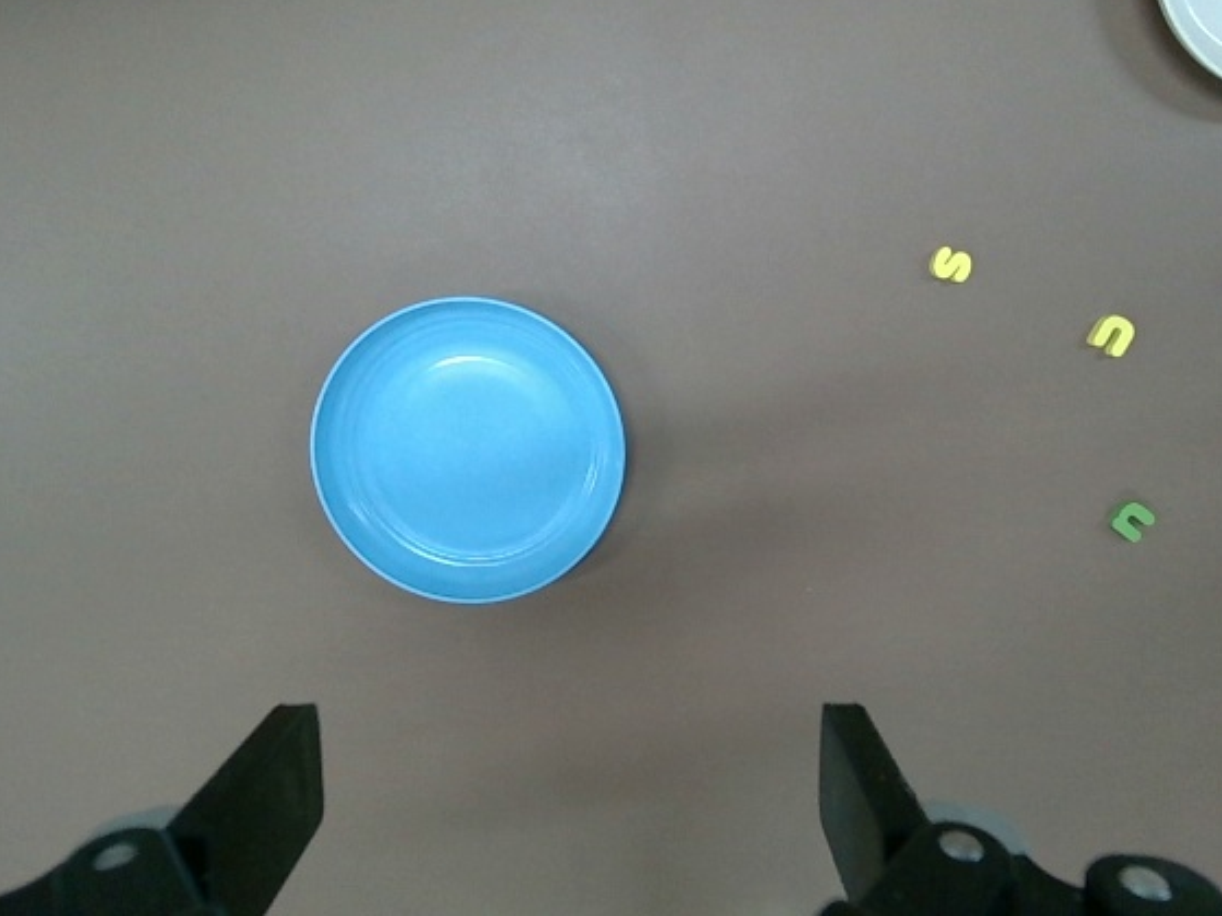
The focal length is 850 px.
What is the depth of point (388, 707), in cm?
58.3
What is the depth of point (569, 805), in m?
0.60
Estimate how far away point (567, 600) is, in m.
0.57
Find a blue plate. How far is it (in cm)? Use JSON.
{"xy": [468, 440], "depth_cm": 55.1}
